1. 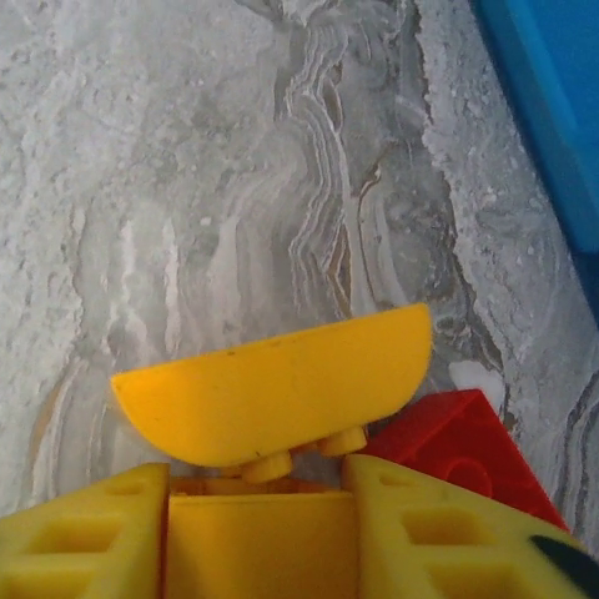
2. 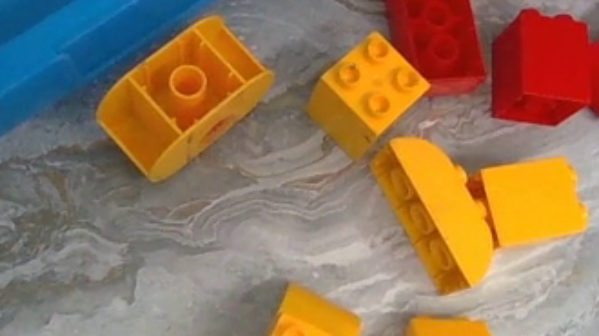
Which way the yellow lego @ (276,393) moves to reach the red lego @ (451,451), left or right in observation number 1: right.
